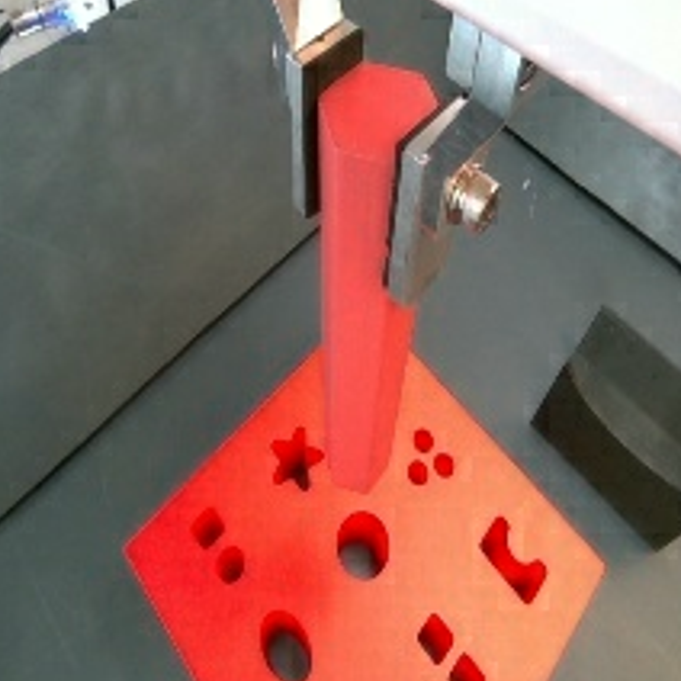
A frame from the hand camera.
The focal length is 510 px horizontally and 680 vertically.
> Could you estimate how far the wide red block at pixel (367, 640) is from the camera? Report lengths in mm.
312
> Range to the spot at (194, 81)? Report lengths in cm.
43.0
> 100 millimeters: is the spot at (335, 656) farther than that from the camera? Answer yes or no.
yes
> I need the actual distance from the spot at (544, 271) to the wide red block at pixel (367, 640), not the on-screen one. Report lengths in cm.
33.8
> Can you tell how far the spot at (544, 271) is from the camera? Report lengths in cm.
51.3
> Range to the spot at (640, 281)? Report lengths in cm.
51.5
